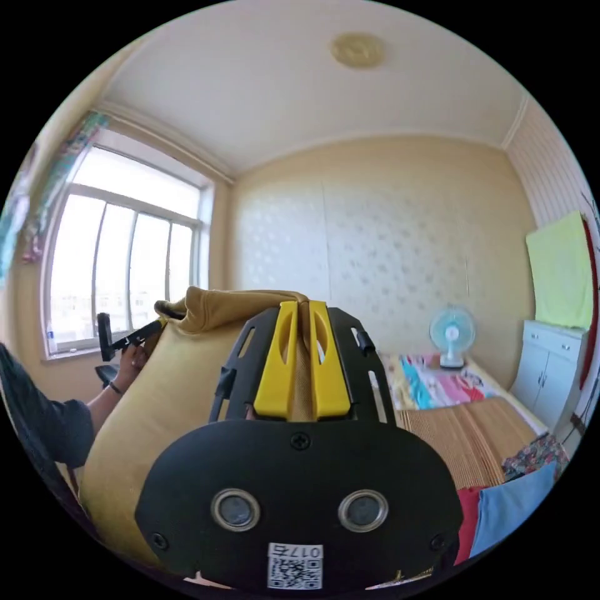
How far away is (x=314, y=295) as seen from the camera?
68.85 inches
